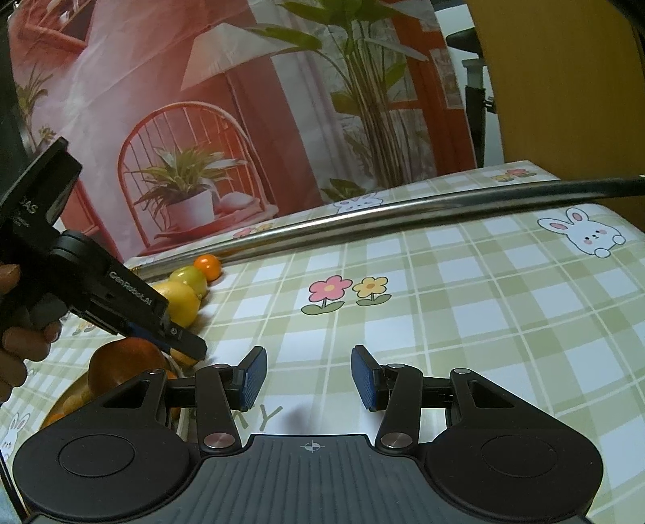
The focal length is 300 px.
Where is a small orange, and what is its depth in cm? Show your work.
Position in the image: (209, 264)
Endpoints: (200, 256), (219, 277)
Span in the image = √((219 - 200)² + (277 - 256)²) = 28 px
Physical span ≈ 3.7 cm
Distance from the camera = focal length × physical span / span in the image = 300 × 3.7 / 28 = 39.6 cm
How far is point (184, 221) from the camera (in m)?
0.771
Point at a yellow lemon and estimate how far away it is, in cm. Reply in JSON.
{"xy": [182, 299], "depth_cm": 28.6}
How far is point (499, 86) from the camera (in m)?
0.371
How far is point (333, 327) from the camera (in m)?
0.235
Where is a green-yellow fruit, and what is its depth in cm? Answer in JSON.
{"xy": [189, 275], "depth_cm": 33.2}
